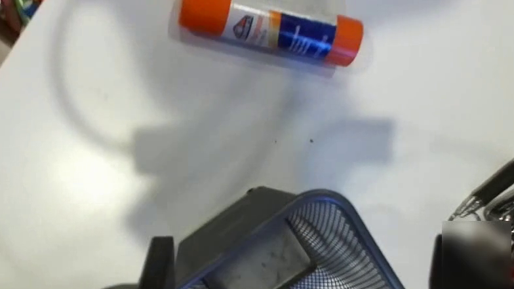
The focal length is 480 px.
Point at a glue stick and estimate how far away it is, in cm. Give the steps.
Position in the image: (239, 16)
Opposite edges: (182, 0), (358, 47)
Size in pixels = √((358 - 182)² + (47 - 0)²) = 182 px
True size ≈ 10.4 cm
Distance from the camera = focal length × true size / size in pixels = 480 × 10.4 / 182 = 27.4 cm
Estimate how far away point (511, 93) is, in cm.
32.4
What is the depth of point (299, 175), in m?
0.318
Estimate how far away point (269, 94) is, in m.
0.304
